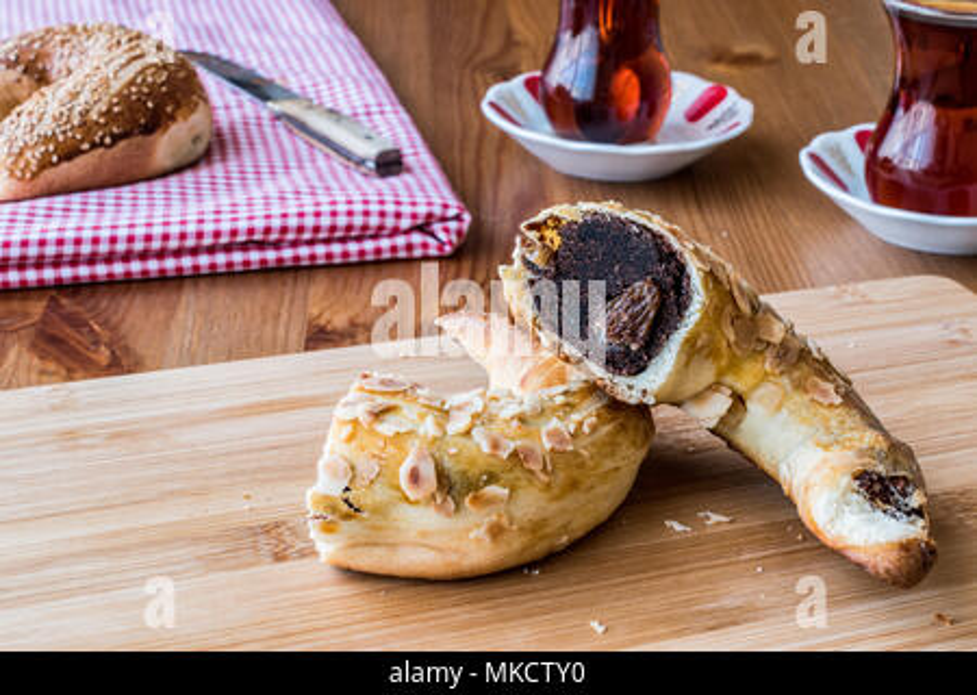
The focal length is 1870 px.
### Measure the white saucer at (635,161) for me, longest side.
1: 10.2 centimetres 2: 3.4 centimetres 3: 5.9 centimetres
1

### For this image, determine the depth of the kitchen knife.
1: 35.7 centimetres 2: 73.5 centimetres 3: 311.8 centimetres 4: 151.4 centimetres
2

